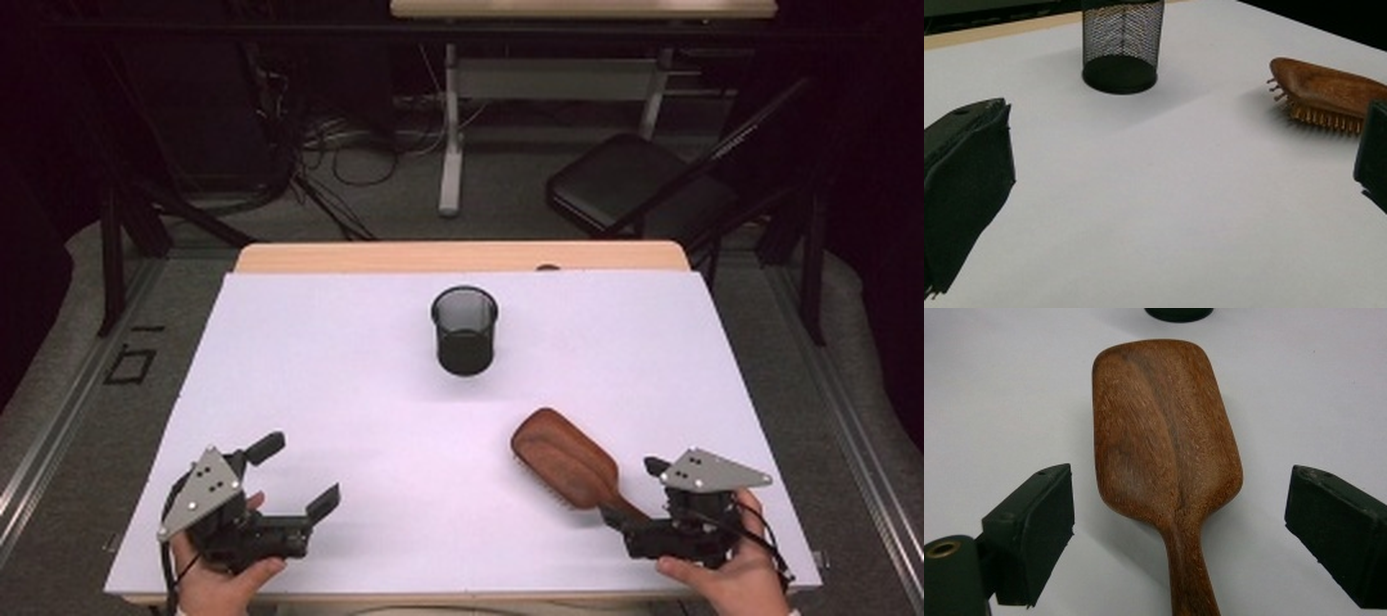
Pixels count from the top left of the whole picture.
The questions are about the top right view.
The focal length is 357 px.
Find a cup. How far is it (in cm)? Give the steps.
Pixel: (1123, 35)
Edges: (1083, 35), (1160, 35)
Size in the image = 1160 - 1083 = 77 px
Actual size ≈ 7.5 cm
Depth = focal length · actual size / size in the image = 357 · 7.5 / 77 = 34.8 cm
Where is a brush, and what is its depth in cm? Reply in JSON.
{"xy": [1340, 97], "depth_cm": 31.1}
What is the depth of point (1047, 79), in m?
0.379
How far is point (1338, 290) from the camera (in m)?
0.205
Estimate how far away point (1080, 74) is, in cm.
39.5
